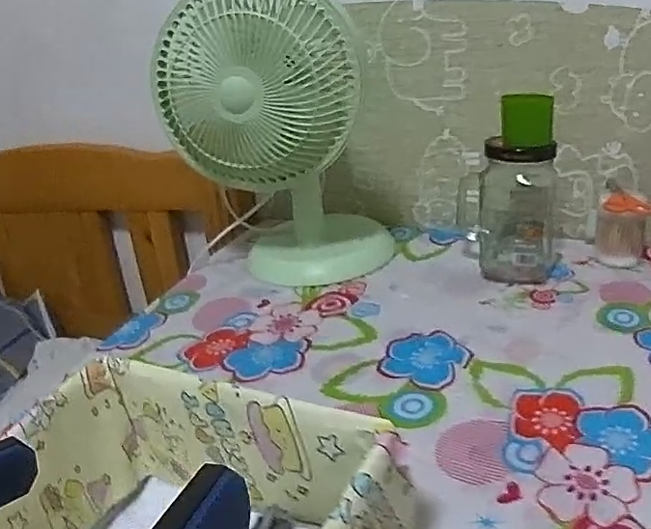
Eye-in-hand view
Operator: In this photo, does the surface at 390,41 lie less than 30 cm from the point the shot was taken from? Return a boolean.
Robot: False
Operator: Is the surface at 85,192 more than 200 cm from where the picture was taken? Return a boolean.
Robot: False
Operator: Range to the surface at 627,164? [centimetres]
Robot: It's about 62 cm away.
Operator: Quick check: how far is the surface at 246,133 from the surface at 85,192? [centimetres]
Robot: approx 52 cm
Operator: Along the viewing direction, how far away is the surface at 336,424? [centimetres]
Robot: Close to 27 cm.
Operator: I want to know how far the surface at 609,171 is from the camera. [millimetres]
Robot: It's about 635 mm away.
